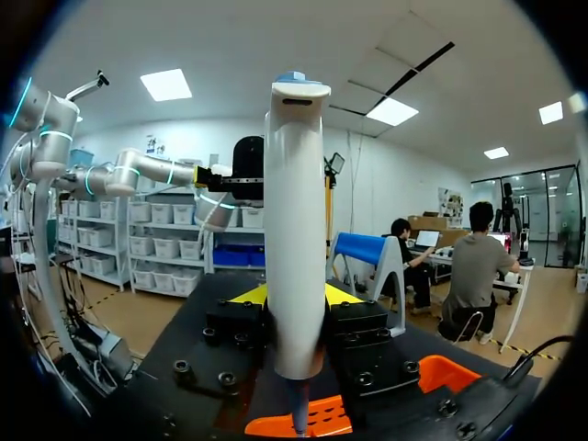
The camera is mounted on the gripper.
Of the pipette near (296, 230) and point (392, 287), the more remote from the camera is point (392, 287).
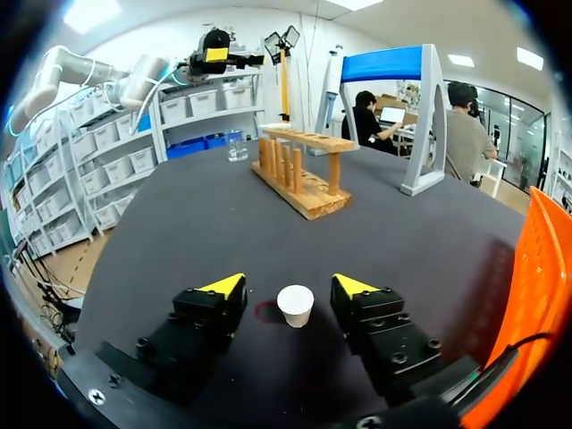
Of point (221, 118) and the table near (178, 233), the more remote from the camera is point (221, 118).
